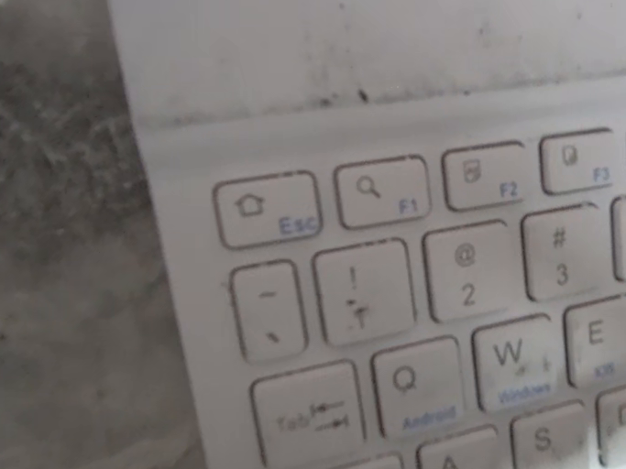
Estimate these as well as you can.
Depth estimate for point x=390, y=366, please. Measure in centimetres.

10.0

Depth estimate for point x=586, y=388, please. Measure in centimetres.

10.1

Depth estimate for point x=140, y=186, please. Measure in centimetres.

9.9

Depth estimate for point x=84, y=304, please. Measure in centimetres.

10.2

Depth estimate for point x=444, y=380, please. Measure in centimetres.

10.0

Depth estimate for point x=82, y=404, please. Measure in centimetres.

10.5

